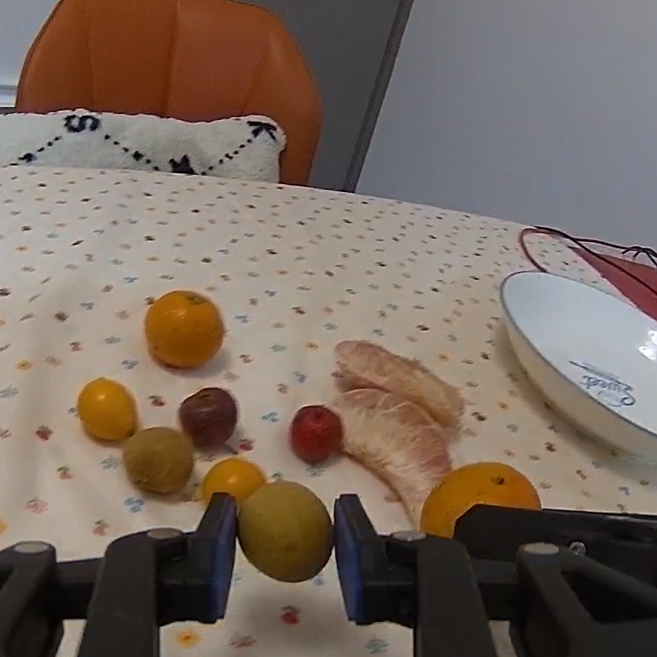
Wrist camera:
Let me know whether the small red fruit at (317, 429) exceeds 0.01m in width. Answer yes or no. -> Yes.
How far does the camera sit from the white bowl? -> 0.424m.
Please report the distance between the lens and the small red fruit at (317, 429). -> 0.261m.
